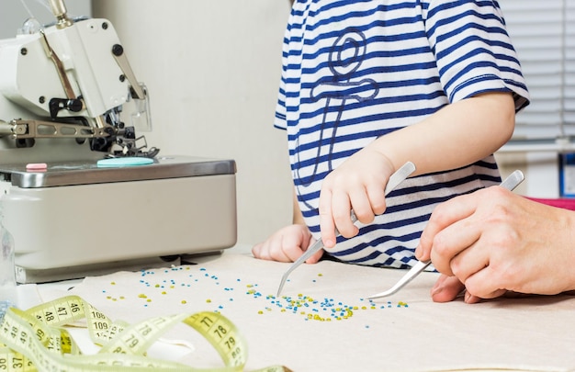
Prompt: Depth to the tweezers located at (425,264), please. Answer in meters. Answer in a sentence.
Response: The distance from the camera to the tweezers located at (425,264) is 0.828 m.

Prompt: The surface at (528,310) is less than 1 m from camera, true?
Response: yes

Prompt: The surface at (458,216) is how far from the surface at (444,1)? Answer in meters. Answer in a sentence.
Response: The surface at (444,1) and the surface at (458,216) are 0.209 m apart.

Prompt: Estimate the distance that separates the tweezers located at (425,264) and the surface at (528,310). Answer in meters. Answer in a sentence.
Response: The tweezers located at (425,264) and the surface at (528,310) are 0.082 m apart.

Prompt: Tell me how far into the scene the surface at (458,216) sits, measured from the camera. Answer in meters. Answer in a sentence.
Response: The surface at (458,216) is at a depth of 0.793 m.

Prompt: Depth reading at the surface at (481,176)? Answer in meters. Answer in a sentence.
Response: The surface at (481,176) appears at a camera distance of 0.983 m.

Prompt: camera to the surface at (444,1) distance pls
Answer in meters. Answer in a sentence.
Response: The distance between the lens and the surface at (444,1) is 0.920 m.

